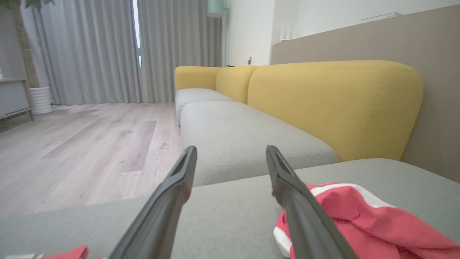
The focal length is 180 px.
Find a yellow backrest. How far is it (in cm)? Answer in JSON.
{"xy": [350, 101], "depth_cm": 67.1}
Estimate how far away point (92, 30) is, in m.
2.653
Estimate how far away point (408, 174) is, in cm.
46.2
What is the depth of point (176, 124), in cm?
200.3
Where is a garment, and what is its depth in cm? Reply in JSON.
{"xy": [385, 234], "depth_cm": 18.7}
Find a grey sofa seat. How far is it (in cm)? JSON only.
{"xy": [232, 209], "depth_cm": 30.3}
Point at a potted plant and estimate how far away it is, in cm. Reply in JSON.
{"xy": [38, 92], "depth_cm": 210.1}
